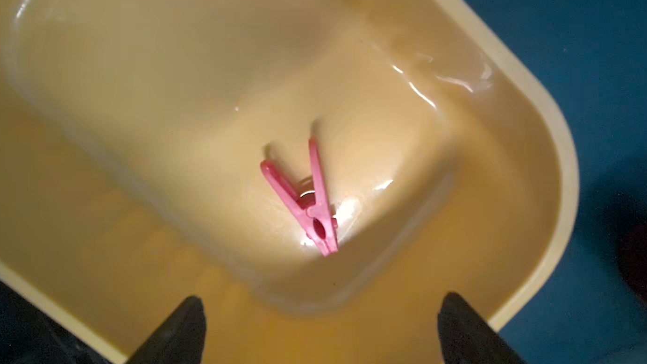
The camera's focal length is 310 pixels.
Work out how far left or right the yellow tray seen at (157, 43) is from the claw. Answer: Left: 8.0 cm
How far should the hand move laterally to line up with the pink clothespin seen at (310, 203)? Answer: Left: 0.3 cm
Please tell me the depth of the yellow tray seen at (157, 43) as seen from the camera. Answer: 15.7 cm
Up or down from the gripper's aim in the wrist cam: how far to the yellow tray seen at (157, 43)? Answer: Up: 5.8 cm
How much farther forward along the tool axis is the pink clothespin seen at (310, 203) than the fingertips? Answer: 7.4 cm
